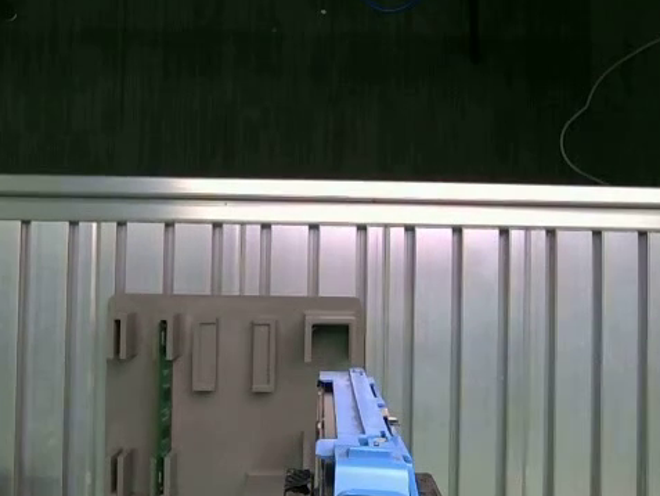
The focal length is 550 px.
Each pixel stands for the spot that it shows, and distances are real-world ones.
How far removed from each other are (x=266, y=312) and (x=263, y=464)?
0.401ft

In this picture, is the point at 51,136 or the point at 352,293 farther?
the point at 51,136

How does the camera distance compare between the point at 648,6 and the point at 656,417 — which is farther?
the point at 648,6

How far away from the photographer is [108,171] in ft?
4.14

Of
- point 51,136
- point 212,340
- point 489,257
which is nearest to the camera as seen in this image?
point 212,340

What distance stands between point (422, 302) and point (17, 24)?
1.28 meters

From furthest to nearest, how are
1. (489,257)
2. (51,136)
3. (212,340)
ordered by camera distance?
(51,136) → (489,257) → (212,340)

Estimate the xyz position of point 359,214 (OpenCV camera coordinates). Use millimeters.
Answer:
(24, -28, 455)

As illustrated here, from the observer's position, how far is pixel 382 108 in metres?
1.28

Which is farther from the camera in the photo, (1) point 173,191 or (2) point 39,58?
(2) point 39,58

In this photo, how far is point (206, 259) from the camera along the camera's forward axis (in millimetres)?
449

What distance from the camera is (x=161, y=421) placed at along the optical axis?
42.6 centimetres

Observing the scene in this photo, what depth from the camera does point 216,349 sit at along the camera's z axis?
43.1cm

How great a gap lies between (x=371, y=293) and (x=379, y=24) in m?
1.01

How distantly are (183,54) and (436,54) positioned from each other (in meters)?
0.59

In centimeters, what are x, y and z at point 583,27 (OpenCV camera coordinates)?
(60.1, -52.4, 130.3)

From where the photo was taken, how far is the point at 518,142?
1284 mm

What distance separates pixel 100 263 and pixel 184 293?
73 mm

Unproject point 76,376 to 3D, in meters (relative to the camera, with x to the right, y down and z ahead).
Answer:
(-0.207, 0.105, 0.442)

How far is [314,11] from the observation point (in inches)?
50.60

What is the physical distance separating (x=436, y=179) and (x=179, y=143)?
60.1cm

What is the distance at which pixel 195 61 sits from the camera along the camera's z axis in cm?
127.4

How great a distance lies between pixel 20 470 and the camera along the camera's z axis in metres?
0.44
